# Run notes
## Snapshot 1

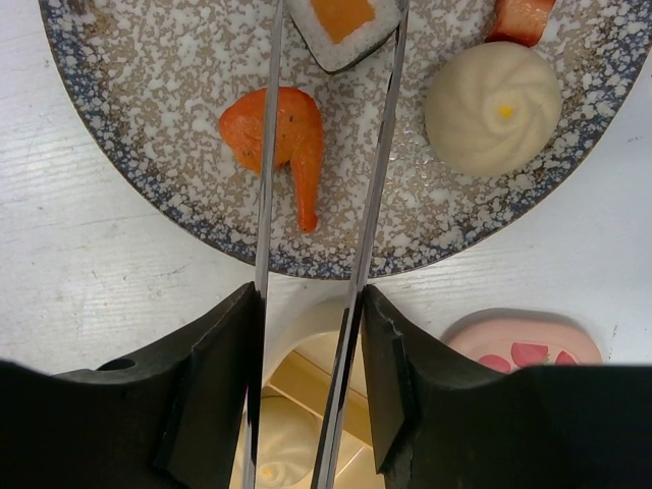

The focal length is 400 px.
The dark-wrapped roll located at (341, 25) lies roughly 11.8 cm from the fingertips.
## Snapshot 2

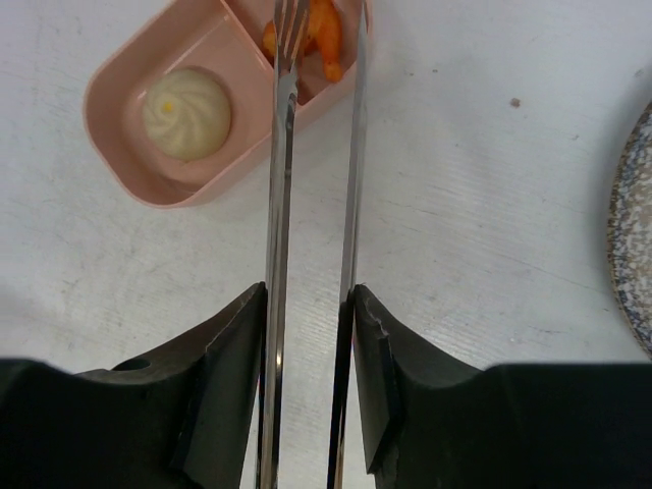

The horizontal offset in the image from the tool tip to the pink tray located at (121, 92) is 13.4 cm left.
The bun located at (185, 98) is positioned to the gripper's left.
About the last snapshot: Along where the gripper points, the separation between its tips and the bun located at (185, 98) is 14.5 cm.
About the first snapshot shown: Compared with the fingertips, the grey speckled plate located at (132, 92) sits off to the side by 9.1 cm left.
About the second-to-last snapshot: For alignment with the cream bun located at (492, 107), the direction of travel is right.
